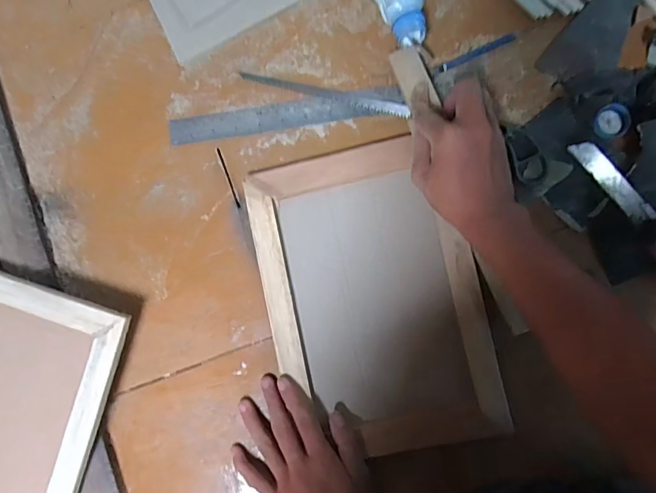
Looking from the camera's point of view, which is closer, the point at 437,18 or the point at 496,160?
the point at 496,160

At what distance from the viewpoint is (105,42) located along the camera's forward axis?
49.9cm

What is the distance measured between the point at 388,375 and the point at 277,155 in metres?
0.255

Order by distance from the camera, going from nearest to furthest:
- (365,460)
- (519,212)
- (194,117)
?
(519,212)
(365,460)
(194,117)

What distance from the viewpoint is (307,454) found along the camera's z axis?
1.407 feet

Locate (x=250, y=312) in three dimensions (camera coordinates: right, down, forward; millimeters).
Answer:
(-82, 69, 474)

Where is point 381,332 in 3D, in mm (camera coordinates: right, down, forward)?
(55, 87, 459)

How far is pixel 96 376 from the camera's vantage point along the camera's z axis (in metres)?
0.445

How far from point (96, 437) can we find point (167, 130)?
32.9cm

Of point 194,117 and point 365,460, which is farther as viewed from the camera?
point 194,117

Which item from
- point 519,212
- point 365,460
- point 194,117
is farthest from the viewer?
point 194,117

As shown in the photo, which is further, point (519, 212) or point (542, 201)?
point (542, 201)

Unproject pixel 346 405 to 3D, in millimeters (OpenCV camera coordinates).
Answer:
(18, 160, 452)

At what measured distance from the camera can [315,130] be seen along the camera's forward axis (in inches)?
18.66

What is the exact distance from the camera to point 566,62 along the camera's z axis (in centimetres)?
44.4

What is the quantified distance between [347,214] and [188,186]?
0.574 ft

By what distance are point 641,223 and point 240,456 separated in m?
0.448

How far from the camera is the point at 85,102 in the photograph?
49.7cm

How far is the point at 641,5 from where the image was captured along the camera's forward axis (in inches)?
17.17

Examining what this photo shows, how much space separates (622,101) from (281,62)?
338mm

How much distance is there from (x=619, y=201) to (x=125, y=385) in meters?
0.527

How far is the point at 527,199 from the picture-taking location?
0.445 meters

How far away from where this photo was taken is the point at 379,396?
1.479 feet
